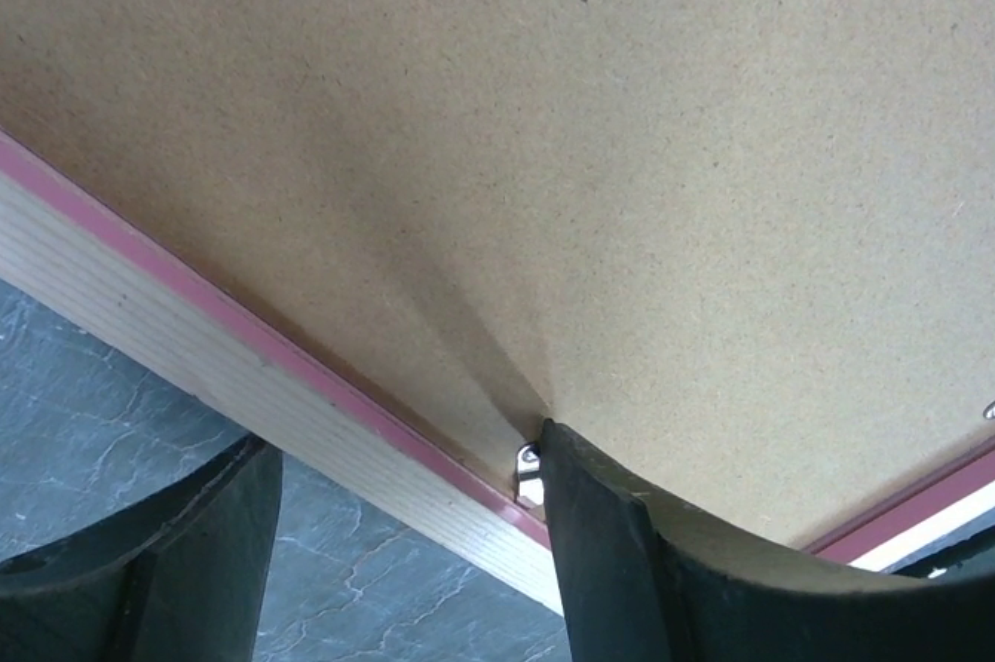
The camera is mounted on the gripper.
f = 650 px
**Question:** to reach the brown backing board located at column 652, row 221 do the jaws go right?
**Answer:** Yep

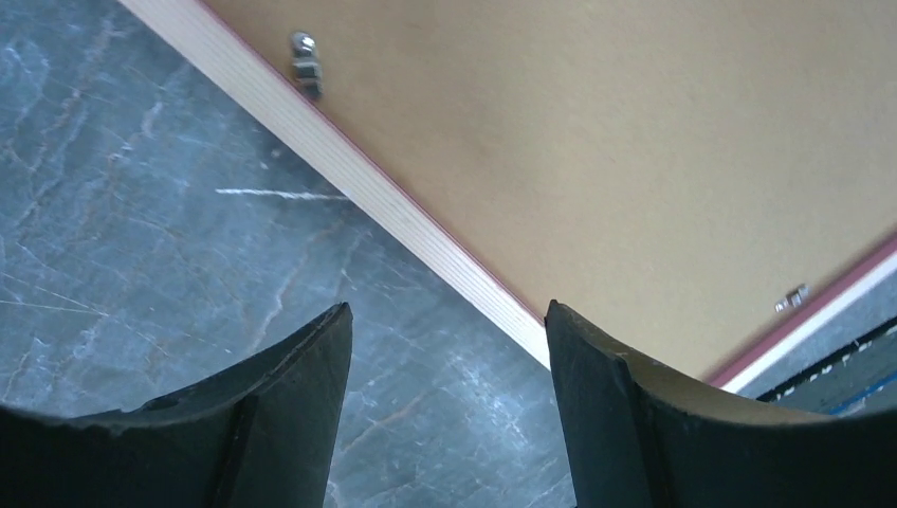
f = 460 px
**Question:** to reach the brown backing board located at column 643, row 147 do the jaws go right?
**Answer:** Yep

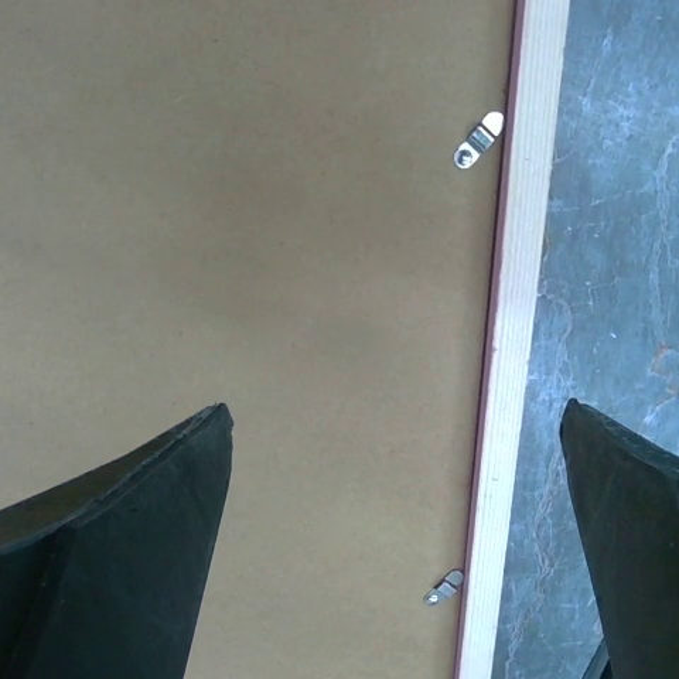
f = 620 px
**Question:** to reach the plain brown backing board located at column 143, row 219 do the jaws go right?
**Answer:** Nope

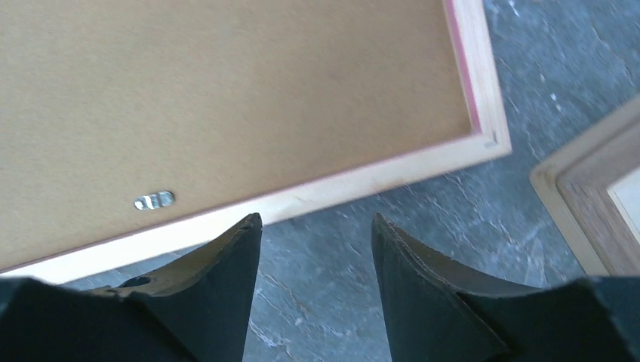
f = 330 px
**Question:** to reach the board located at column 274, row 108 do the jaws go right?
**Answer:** Nope

